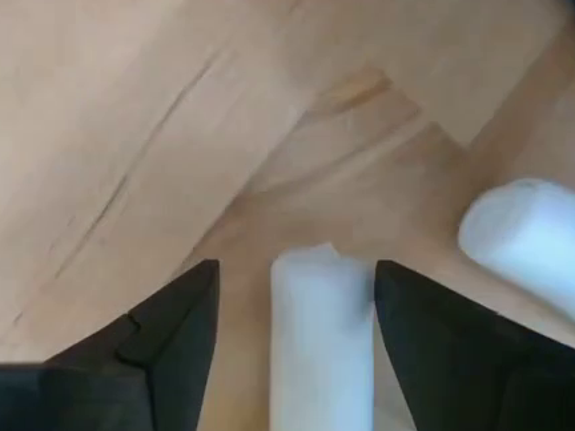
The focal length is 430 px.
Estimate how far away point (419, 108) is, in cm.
12.9
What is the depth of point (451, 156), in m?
0.132
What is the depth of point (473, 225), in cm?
12.2
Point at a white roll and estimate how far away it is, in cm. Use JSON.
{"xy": [322, 286], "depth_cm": 11.7}
